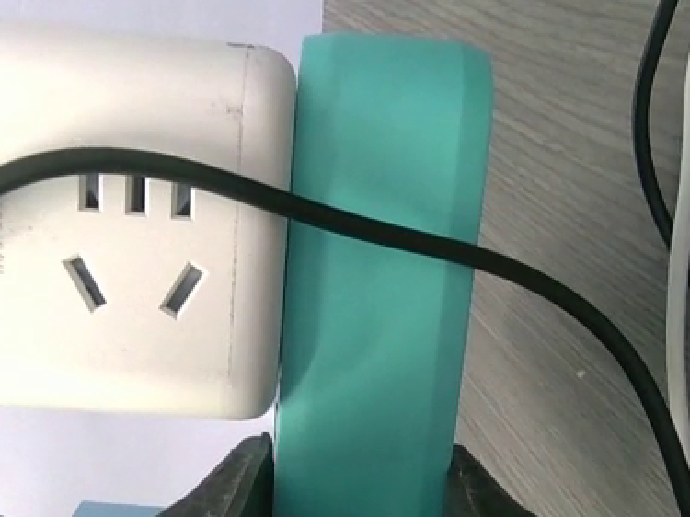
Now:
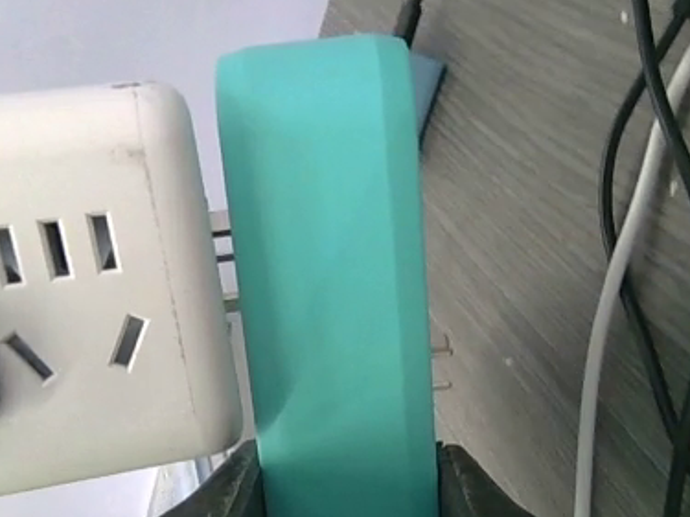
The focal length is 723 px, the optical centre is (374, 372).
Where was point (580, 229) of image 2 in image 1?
[627, 211]
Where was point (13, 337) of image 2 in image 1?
moved
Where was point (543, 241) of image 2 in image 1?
[589, 232]
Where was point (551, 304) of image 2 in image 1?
[612, 303]
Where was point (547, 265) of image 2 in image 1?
[599, 259]
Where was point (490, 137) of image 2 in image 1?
[507, 124]
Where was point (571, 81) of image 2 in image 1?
[581, 43]
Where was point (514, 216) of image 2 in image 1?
[551, 208]
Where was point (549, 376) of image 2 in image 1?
[627, 385]
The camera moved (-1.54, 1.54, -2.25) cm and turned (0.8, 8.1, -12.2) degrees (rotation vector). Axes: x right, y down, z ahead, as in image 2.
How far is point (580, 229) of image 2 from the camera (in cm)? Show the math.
Match in image 1: (627, 211)
Lens distortion: small
Corrected for the turn = (627, 211) rotated by (-0.8, -8.1, 12.2) degrees = (543, 272)
Disparity in y = 272 − 229 = 43 px
Pixels from centre = 272 − 372 = -100 px
Depth = (focal length × move down − pixels from centre × move ahead) / disparity = (723 × 1.54 − (-100) × (-2.25)) / 43 = (1113.42 − 225) / 43 = 888.42 / 43 = 20.7 cm
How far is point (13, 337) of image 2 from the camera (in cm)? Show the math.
Match in image 1: it moved, so can't triangulate
Depth by eye ≈ 9.7 cm
